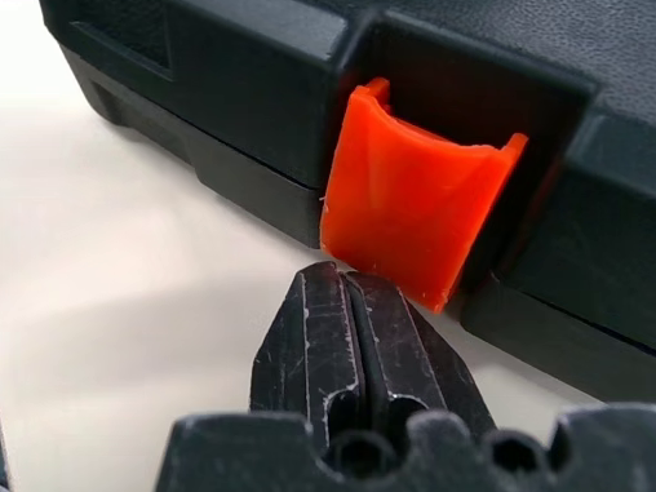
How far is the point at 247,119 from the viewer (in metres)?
0.095

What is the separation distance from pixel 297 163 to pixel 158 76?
0.118 feet

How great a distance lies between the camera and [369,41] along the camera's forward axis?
0.257 feet

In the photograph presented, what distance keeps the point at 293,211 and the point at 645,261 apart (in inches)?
2.56

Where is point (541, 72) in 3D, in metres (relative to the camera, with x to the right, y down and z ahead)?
(0.029, -0.023, 0.070)

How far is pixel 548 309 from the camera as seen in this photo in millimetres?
86

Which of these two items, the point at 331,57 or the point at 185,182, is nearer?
the point at 331,57

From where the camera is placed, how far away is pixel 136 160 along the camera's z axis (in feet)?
0.471

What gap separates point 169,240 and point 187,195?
1.5cm

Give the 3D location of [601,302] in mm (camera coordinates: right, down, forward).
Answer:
(42, 9, 79)

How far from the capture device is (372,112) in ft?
0.243

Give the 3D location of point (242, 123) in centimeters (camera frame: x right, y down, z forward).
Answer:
(-1.6, -2.3, 9.7)

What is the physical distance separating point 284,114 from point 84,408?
2.78 inches

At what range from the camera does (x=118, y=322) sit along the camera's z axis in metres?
0.112

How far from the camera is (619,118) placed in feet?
0.221

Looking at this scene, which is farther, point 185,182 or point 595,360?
point 185,182

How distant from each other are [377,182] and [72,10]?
3.26 inches

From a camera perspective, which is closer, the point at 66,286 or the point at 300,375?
the point at 300,375

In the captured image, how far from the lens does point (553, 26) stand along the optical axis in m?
0.078

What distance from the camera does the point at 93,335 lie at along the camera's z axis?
0.110m

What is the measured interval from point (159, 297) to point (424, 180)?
0.229 ft

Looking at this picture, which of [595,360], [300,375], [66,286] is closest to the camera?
[300,375]

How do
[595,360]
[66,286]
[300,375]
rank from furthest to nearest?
[66,286] → [595,360] → [300,375]
